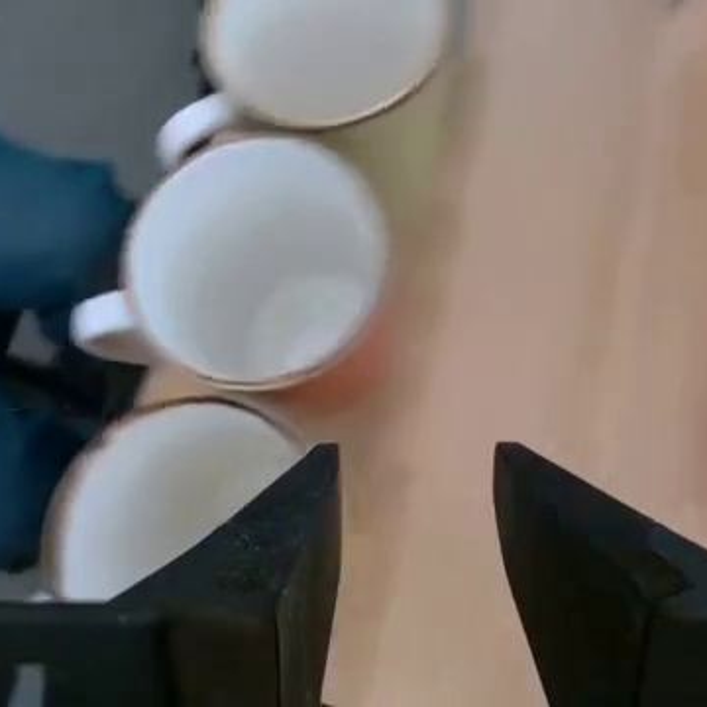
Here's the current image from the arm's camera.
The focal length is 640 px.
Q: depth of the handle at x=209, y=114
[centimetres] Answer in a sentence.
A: The handle at x=209, y=114 appears at a camera distance of 24.6 centimetres.
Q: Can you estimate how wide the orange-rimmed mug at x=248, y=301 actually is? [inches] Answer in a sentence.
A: Width-wise, the orange-rimmed mug at x=248, y=301 comes in at 3.6 inches.
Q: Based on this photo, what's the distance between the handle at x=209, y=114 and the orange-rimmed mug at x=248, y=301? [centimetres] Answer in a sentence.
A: The handle at x=209, y=114 and the orange-rimmed mug at x=248, y=301 sit about 8.6 centimetres from each other.
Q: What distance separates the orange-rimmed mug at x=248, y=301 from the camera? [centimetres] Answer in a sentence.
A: From the viewpoint of this photo, the orange-rimmed mug at x=248, y=301 is 21.1 centimetres away.
